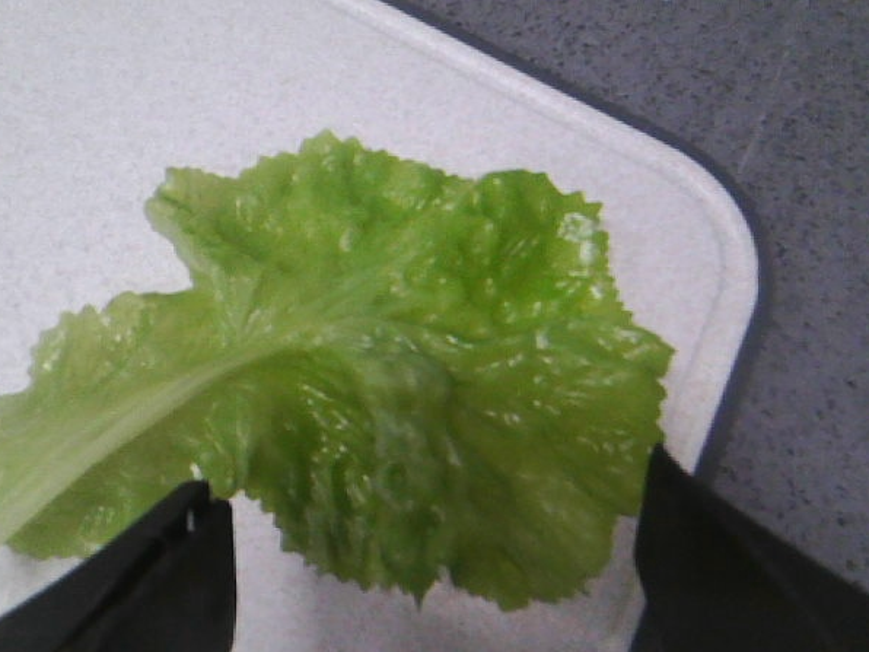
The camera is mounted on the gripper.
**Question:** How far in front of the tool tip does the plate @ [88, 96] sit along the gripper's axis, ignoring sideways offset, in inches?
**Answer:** 4.3

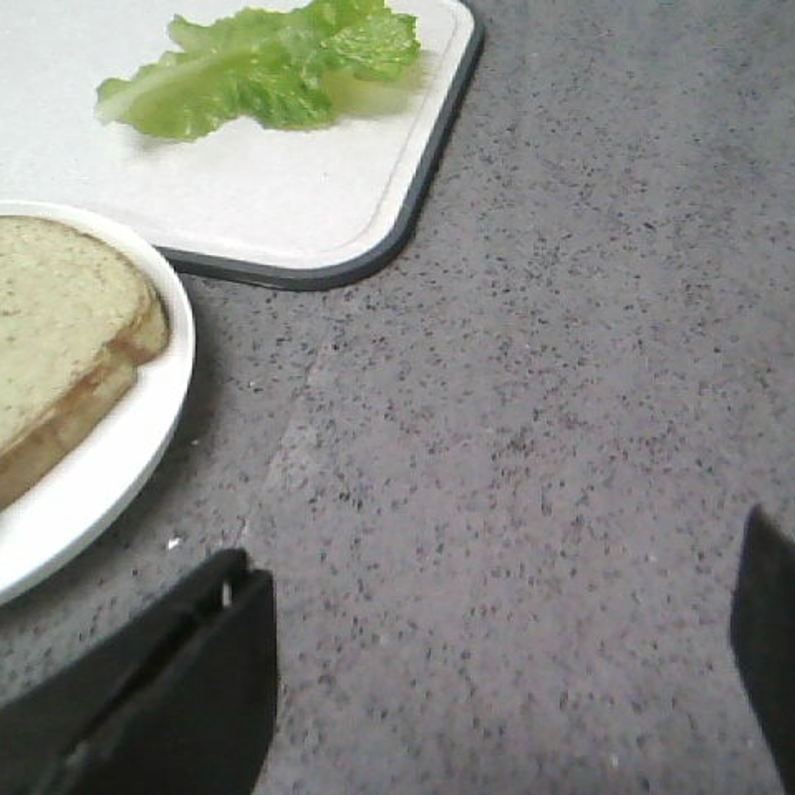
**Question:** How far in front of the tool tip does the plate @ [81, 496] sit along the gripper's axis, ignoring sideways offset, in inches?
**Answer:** 5.6

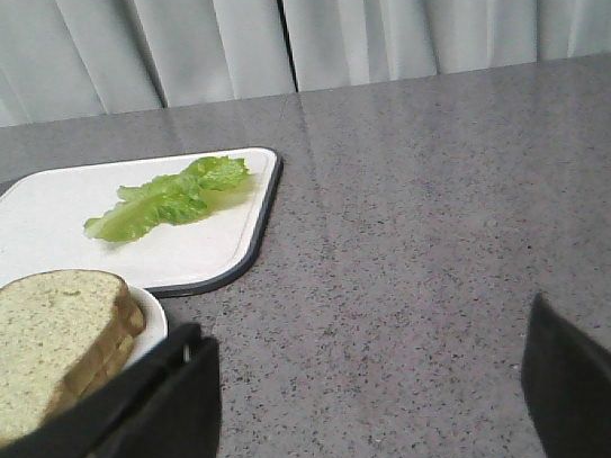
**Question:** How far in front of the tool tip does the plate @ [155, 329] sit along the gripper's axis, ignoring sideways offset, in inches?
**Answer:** 8.9

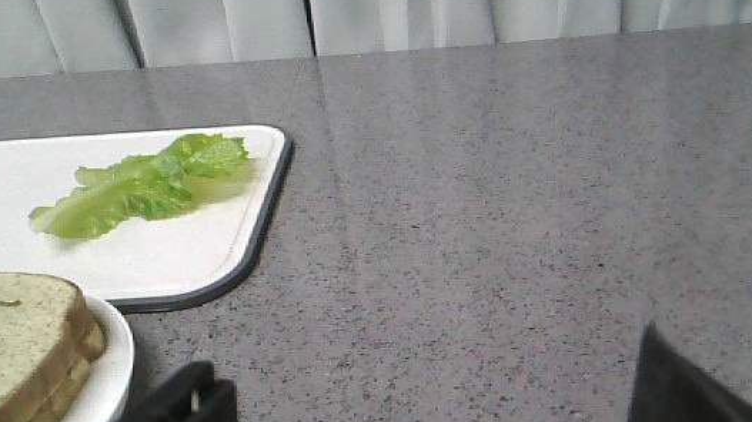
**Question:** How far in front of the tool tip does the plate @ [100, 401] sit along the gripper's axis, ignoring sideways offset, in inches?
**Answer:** 7.7

